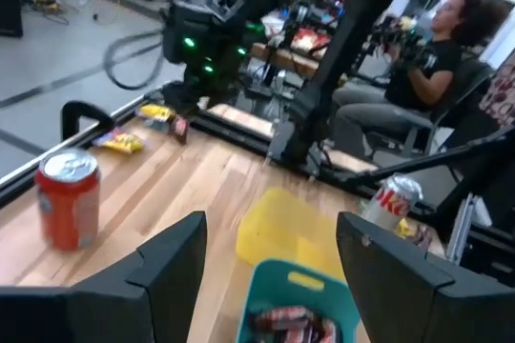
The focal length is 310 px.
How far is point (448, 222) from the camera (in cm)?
68.7
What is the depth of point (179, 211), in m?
0.506
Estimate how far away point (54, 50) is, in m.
2.822
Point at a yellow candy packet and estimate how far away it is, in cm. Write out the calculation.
Location: (123, 142)
Opposite edges: (103, 136), (142, 146)
Apparent span = √((142 - 103)² + (146 - 136)²) = 40 px
Physical span ≈ 7.6 cm
Depth = focal length × physical span / apparent span = 310 × 7.6 / 40 = 58.9 cm
